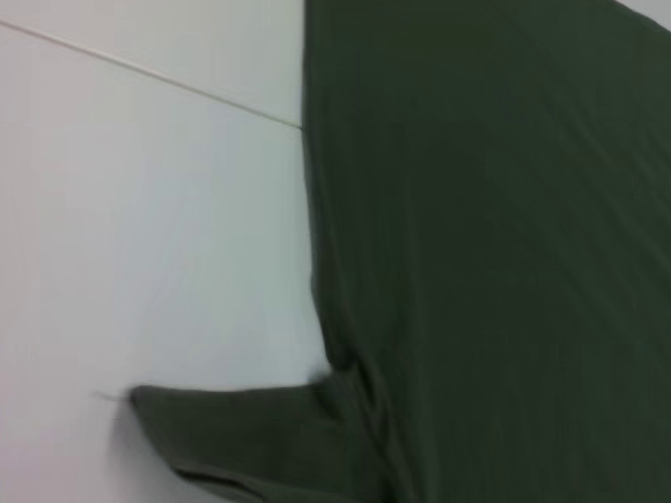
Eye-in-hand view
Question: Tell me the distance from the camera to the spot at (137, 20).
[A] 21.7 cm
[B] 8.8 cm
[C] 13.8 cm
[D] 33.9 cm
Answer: [D] 33.9 cm

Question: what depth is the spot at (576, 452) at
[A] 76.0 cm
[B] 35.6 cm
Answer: [B] 35.6 cm

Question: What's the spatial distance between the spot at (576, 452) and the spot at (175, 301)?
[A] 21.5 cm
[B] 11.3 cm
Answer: [A] 21.5 cm

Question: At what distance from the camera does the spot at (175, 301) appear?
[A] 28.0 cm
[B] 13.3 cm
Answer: [A] 28.0 cm

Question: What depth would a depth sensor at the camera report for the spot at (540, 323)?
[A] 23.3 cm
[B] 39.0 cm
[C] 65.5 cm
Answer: [B] 39.0 cm

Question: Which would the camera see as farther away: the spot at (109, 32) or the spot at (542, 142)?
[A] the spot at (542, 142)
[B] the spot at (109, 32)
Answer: [A] the spot at (542, 142)

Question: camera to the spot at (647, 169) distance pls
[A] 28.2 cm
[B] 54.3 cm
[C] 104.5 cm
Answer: [B] 54.3 cm

